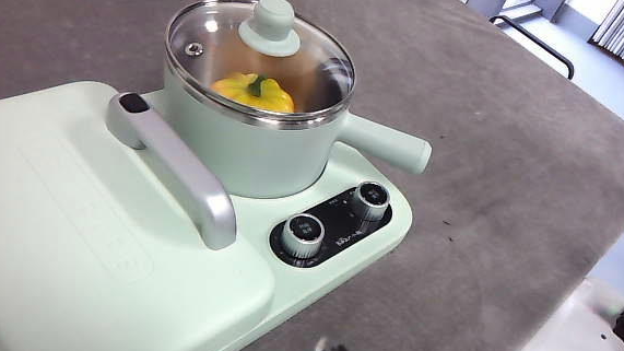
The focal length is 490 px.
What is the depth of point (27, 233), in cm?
31.6
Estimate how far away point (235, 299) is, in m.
0.323
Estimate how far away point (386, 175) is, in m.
0.581
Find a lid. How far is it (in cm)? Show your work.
Location: (231, 42)
Endpoints: (167, 57), (349, 61)
Size in the image = √((349 − 167)² + (61 − 57)²) = 182 px
Real size ≈ 15.3 cm
Depth = focal length × real size / size in the image = 490 × 15.3 / 182 = 41.2 cm
